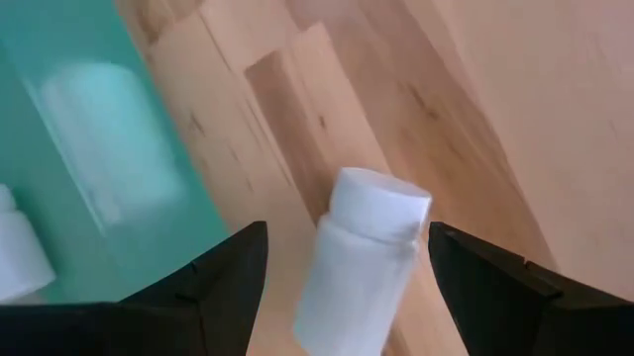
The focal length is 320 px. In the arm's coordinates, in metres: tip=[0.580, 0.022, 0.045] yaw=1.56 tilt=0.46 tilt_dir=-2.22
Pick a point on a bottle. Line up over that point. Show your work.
Bottle: at (370, 226)
Going straight down, the gripper lands at: (355, 232)
Error right in the picture: about 0.005 m
Error up in the picture: about 0.002 m
Picture right, in the arm's axes = (cos(yaw), sin(yaw)) = (cos(1.56), sin(1.56)) = (0.011, 1.000)
Picture up, in the arm's axes = (-sin(yaw), cos(yaw)) = (-1.000, 0.011)
Move = error right * picture right + error up * picture up = 0.005 * (0.011, 1.000) + 0.002 * (-1.000, 0.011) = (-0.002, 0.005) m
Goal = tip + move = (0.580, 0.022) + (-0.002, 0.005) = (0.578, 0.027) m
Distance to move = sqrt((-0.002)^2 + 0.005^2) = 0.005 m
Lined up before moving (within 0.02 m)? 0.005 < 0.02, so yes
